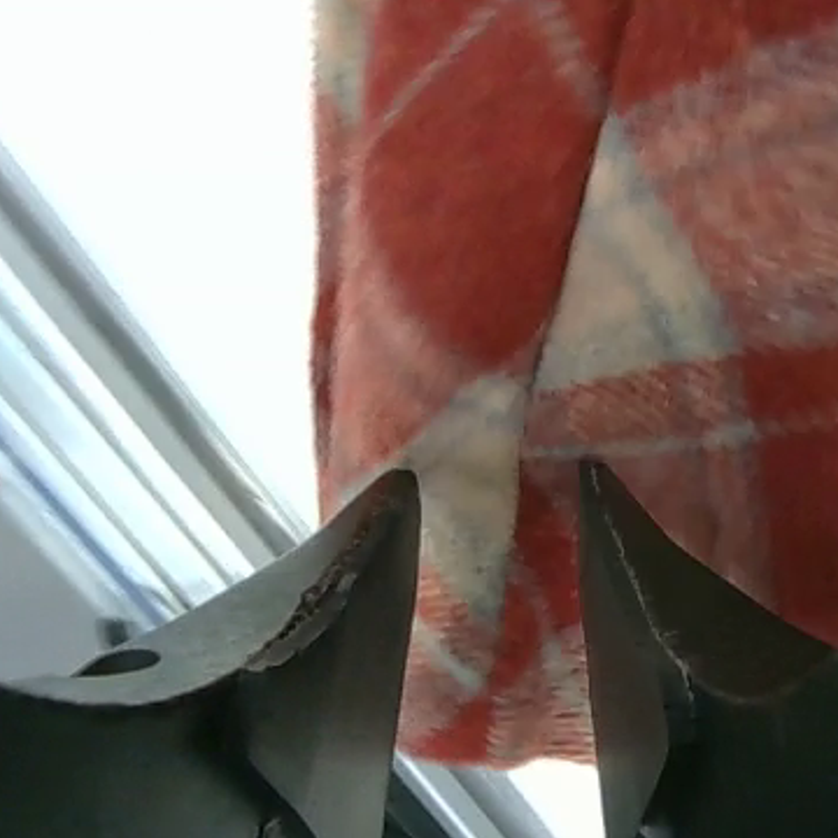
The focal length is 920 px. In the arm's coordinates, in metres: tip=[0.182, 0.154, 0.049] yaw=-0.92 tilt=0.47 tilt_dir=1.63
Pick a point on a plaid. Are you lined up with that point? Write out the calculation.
Plaid: at (790, 157)
Where the gripper would land: (508, 467)
Error right in the image ~ 0.037 m
Error up in the image ~ 0.056 m
Image right, in the arm's axes = (cos(yaw), sin(yaw)) = (cos(-0.92), sin(-0.92)) = (0.606, -0.796)
Image up, in the arm's axes = (-sin(yaw), cos(yaw)) = (0.796, 0.606)
Move = error right * image right + error up * image up = 0.037 * (0.606, -0.796) + 0.056 * (0.796, 0.606) = (0.067, 0.004) m
Goal = tip + move = (0.182, 0.154) + (0.067, 0.004) = (0.249, 0.158) m
Distance to move = sqrt(0.067**2 + 0.004**2) = 0.067 m
Lined up (within 0.02 m)? 0.067 >= 0.02, so no
